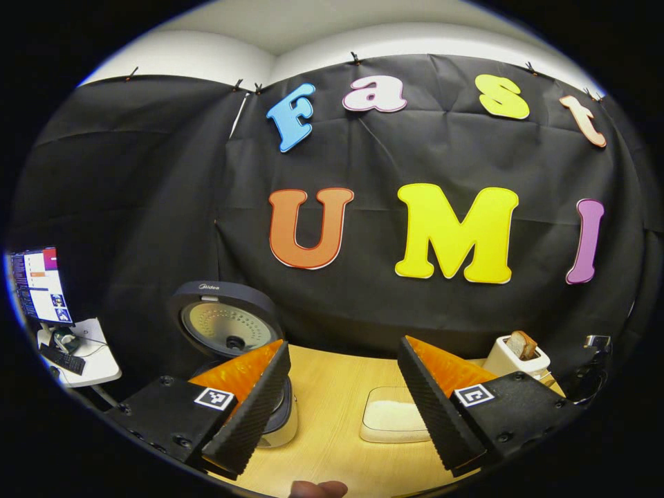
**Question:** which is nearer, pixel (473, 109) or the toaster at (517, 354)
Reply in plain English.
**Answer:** Between pixel (473, 109) and the toaster at (517, 354), the one closer to the camera is the toaster at (517, 354).

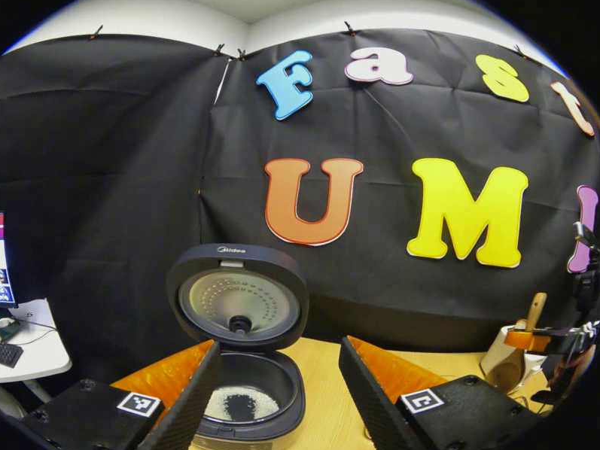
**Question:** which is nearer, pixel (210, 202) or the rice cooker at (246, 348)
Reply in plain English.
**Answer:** Between pixel (210, 202) and the rice cooker at (246, 348), the one closer to the camera is the rice cooker at (246, 348).

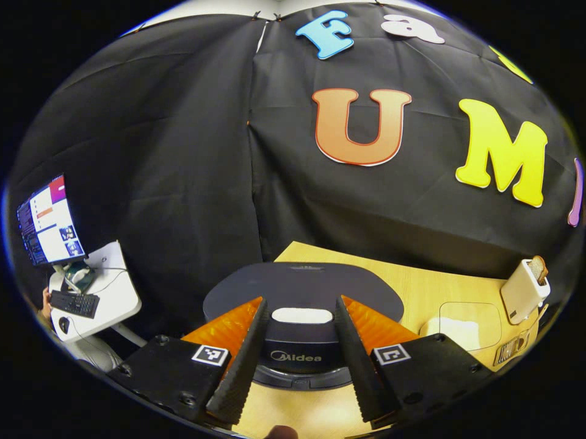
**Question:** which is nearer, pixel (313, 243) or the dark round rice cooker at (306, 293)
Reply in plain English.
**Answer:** Between pixel (313, 243) and the dark round rice cooker at (306, 293), the one closer to the camera is the dark round rice cooker at (306, 293).

